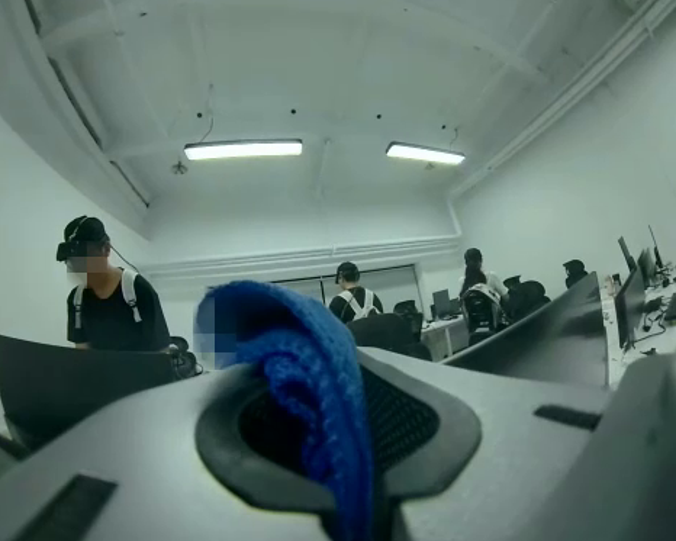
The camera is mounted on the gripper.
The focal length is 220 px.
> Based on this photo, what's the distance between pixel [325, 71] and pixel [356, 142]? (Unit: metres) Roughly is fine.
1.1 meters
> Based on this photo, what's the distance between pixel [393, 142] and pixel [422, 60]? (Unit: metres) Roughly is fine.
1.0 meters
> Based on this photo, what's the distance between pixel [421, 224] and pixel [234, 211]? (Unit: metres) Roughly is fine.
3.1 meters
